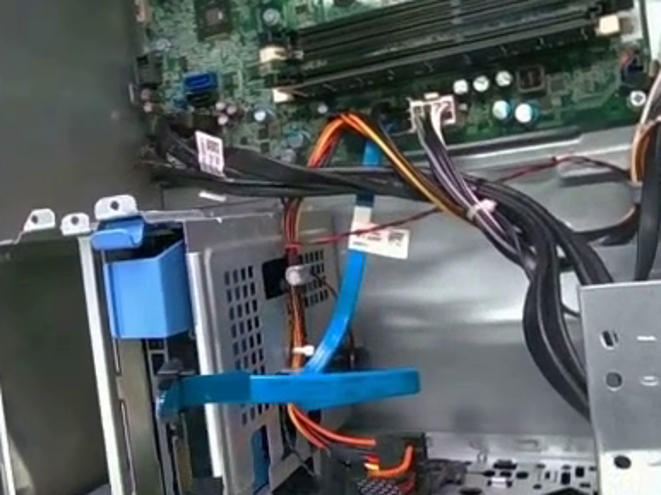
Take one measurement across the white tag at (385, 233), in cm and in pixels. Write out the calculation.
Physical size ≈ 2.5 cm
Edge pixels: (352, 227), (409, 238)
Size in pixels = sqrt((409 - 352)^2 + (238 - 227)^2) = 58 px
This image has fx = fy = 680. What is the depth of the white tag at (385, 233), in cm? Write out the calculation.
Depth = focal length * physical size / size in pixels = 680 * 2.5 / 58 = 29.3 cm
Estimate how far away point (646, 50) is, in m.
0.272
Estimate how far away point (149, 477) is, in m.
0.235
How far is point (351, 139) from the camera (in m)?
0.328
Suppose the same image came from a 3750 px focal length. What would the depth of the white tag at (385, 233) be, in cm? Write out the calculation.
Depth = focal length * physical size / size in pixels = 3750 * 2.5 / 58 = 161.6 cm
